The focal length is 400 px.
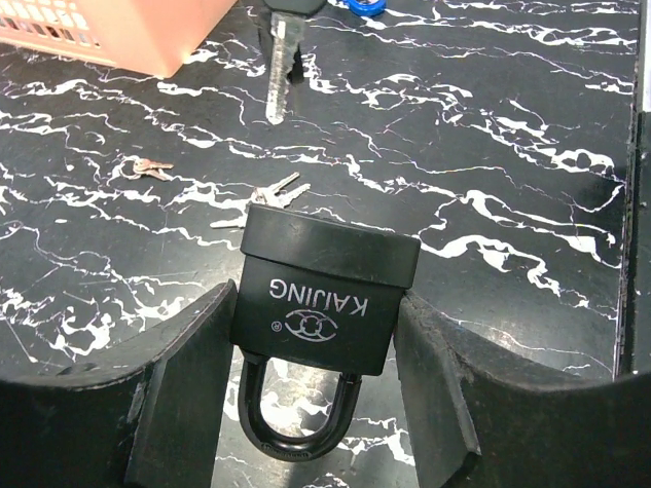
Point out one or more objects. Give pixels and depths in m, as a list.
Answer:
- black padlock [328, 295]: 0.123 m
- key [280, 64]: 0.142 m

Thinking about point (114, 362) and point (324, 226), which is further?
point (324, 226)

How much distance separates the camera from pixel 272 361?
0.257 metres

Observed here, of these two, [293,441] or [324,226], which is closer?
[324,226]

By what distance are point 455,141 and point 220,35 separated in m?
0.284

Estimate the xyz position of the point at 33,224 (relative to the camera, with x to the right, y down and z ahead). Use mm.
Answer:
(-244, -16, 329)

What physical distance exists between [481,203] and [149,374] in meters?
0.281

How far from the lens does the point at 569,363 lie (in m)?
0.242

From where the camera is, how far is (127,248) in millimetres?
309

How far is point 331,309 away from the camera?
0.123m

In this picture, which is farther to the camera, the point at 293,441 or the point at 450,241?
the point at 450,241

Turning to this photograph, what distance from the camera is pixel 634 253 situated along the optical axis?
10.80 inches

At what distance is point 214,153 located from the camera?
35.1 cm

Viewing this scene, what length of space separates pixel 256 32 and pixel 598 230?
37.9 cm

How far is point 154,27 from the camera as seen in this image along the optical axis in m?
0.372

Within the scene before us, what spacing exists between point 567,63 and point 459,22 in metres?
0.114

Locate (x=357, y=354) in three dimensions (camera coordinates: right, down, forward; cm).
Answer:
(1.0, 3.5, 12.5)

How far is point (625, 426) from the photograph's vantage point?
3.1cm
